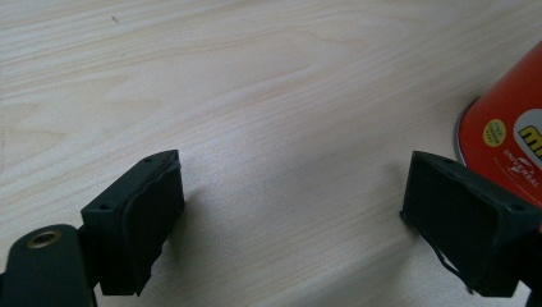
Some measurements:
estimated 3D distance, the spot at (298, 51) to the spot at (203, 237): 10 centimetres
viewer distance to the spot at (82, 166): 11 centimetres
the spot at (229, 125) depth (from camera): 12 centimetres
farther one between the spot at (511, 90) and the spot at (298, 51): the spot at (298, 51)
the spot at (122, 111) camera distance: 12 centimetres
